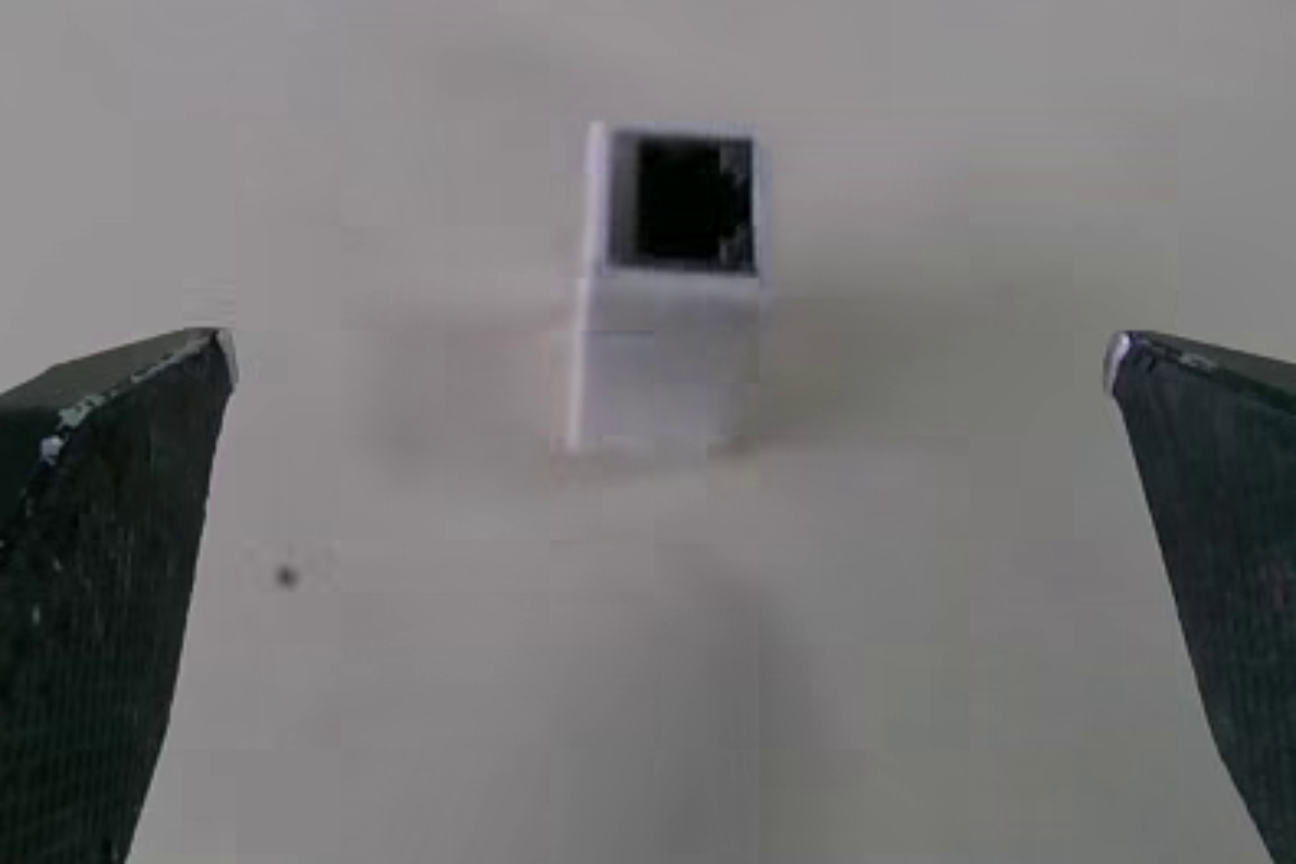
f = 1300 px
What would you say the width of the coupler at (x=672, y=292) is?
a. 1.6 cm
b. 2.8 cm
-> a. 1.6 cm
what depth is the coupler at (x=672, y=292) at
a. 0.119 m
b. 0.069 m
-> a. 0.119 m
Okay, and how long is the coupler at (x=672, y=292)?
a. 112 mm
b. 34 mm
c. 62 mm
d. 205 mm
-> b. 34 mm
